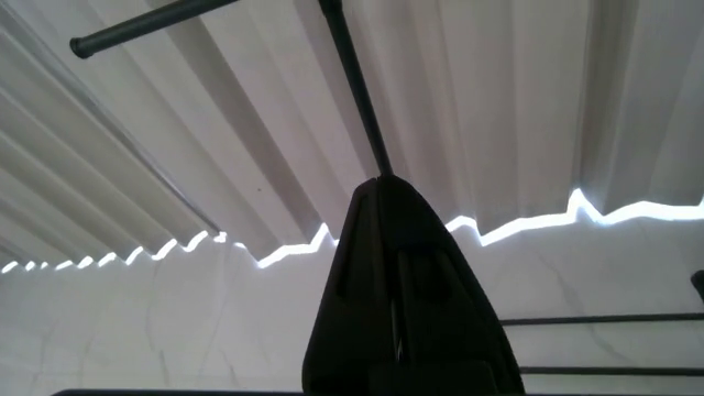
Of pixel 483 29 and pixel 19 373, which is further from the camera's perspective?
pixel 19 373

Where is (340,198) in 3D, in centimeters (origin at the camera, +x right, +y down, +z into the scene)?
(-3.4, -0.6, 134.0)

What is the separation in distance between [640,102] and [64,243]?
8.252 ft

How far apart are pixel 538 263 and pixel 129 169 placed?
1636mm

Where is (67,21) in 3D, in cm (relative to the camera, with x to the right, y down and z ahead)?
(-77.2, -49.1, 96.9)

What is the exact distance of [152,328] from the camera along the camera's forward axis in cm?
156.0

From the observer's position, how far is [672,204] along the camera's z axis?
3.757 feet

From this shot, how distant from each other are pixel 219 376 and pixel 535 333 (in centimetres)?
109.8

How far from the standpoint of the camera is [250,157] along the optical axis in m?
1.234

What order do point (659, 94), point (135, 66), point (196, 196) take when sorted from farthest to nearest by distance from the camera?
1. point (196, 196)
2. point (135, 66)
3. point (659, 94)

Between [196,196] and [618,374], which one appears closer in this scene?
[618,374]

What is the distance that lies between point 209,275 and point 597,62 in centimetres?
162.8

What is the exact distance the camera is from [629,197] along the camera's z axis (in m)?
1.152

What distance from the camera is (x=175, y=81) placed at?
3.445 ft

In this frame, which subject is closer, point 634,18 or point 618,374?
point 634,18

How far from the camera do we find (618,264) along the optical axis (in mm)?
1115

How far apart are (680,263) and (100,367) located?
7.099ft

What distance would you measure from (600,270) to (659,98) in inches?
20.92

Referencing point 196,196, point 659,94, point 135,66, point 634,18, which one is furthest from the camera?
point 196,196

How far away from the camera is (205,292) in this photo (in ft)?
5.229

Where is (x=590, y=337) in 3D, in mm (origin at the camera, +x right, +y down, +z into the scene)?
(693, 395, 1020)

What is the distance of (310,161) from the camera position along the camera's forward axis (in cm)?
122.4

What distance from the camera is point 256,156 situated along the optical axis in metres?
1.244
